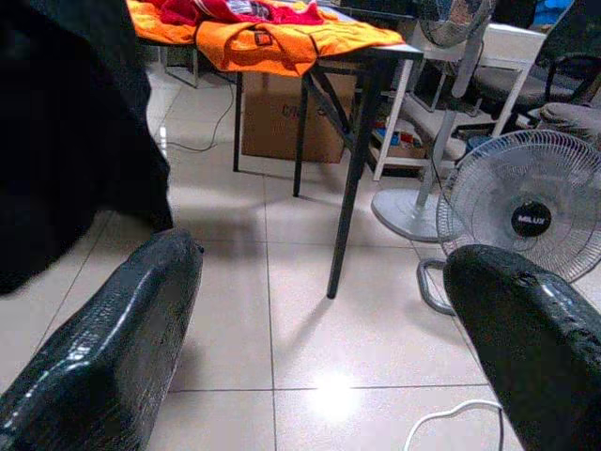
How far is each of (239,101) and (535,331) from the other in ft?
5.078

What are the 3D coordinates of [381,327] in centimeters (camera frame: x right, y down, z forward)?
(23.0, 29.4, 102.3)

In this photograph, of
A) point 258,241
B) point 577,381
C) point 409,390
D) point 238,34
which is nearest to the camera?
point 577,381

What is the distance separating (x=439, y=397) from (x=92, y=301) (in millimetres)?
971

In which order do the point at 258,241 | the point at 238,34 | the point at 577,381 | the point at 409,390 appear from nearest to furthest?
the point at 577,381
the point at 238,34
the point at 409,390
the point at 258,241

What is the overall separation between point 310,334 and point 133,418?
957 mm

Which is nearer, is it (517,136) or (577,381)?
(577,381)

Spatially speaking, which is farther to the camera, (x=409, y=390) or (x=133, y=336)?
(x=409, y=390)

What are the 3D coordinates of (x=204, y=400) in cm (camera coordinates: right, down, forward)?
(-20.1, 39.6, 82.2)

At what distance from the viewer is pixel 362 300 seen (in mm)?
1101

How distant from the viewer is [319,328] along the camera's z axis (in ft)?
3.284

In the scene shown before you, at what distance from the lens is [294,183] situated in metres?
1.490

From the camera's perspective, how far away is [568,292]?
0.070 meters

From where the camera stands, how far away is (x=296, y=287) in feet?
3.650

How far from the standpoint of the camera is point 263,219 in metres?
1.376

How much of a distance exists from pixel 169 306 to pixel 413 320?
107.0 centimetres

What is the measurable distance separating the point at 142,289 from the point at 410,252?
1.311 metres

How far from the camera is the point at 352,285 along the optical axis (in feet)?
3.766

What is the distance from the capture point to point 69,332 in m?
0.061

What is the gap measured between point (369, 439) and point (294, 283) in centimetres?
46.4

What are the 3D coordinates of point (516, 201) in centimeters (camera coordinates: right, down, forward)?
(57.4, -4.5, 98.4)

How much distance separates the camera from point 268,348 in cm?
93.9

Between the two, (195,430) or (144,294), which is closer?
(144,294)
